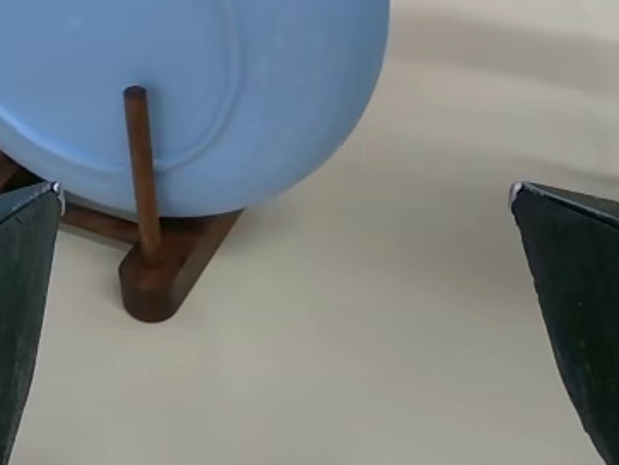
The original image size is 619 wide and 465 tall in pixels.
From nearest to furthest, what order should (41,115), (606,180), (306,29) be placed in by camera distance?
1. (306,29)
2. (41,115)
3. (606,180)

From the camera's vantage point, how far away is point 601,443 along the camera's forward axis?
8.5cm

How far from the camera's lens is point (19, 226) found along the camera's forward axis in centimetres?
8.2

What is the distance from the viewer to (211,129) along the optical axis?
0.21m

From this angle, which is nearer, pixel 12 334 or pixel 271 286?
pixel 12 334

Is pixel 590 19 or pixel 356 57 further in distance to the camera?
pixel 590 19

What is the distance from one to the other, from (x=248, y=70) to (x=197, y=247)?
0.302 ft

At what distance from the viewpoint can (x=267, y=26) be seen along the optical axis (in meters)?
0.18

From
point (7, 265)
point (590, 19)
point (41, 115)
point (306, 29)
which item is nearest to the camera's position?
point (7, 265)

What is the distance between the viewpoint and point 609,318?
83 mm

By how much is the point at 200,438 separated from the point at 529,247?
15.1 centimetres

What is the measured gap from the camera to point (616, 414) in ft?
0.27

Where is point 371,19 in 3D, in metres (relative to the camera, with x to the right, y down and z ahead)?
(0.017, -0.060, 0.188)

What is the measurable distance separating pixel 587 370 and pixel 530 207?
0.02 metres

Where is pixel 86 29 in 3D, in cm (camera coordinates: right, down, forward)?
(-6.9, -6.2, 19.8)

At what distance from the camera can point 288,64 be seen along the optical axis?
18.9cm

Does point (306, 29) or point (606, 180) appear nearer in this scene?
point (306, 29)

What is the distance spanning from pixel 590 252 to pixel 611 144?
299 millimetres

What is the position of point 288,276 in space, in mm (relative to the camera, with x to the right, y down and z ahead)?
(-9, 17, 274)

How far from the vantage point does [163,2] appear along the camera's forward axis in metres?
0.18

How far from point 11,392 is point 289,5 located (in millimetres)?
131

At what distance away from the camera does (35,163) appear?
0.25m

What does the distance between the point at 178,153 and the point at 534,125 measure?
0.22 m
